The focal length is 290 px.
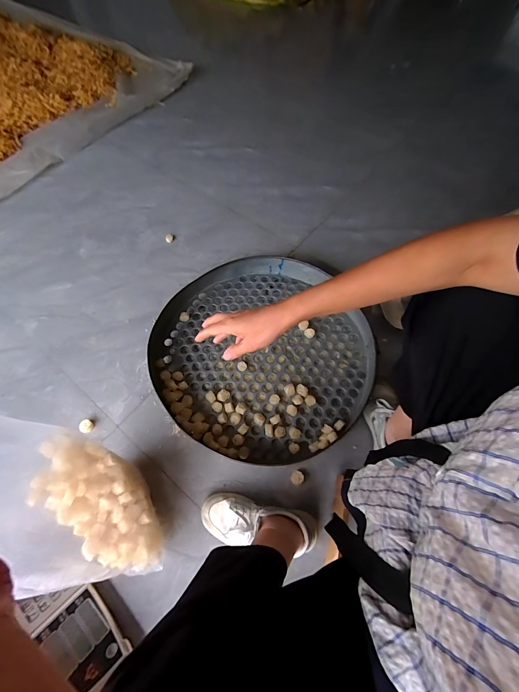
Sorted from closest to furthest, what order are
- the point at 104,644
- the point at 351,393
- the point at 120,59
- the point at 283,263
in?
the point at 104,644
the point at 351,393
the point at 283,263
the point at 120,59

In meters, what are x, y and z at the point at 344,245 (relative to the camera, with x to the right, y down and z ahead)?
(0.292, -0.347, 1.006)

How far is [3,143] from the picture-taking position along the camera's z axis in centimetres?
120.0

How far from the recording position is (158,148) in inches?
49.76

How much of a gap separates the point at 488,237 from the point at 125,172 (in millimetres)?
1282

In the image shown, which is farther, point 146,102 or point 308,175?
point 146,102

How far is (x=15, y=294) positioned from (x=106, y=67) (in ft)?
4.479

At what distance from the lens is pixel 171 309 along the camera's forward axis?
34.26 inches

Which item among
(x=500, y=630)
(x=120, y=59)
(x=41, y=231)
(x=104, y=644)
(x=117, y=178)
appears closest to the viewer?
(x=500, y=630)

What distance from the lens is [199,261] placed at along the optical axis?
38.84 inches

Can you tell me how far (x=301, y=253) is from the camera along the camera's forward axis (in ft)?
3.331

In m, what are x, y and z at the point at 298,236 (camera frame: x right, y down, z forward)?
(0.136, -0.386, 1.034)

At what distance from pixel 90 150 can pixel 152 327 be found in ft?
3.023

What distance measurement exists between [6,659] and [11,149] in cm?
168.5

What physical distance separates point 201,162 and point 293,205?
453 millimetres

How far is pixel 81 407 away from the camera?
76.2cm

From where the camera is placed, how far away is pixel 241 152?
1.238m

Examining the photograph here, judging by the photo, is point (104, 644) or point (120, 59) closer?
point (104, 644)

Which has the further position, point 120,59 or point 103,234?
point 120,59

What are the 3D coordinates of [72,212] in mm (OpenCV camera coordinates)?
(-675, -481, 1056)

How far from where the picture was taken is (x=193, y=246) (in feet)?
3.322

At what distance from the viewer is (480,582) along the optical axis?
185 millimetres

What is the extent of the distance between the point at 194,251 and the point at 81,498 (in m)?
0.769
